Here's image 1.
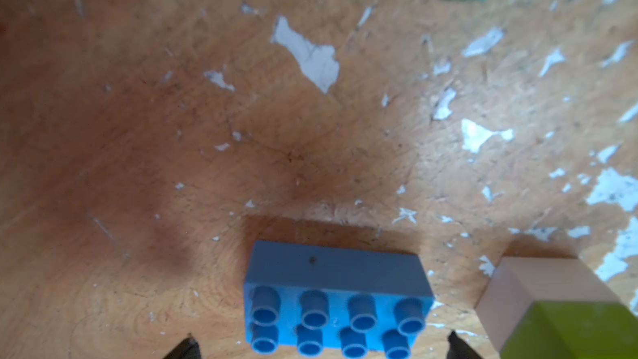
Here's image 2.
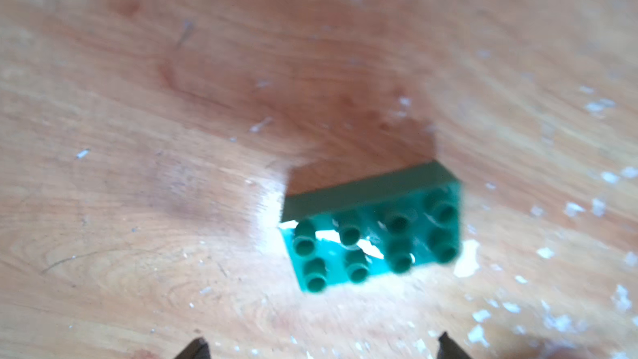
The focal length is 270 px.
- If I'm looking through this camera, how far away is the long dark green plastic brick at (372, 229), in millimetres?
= 96
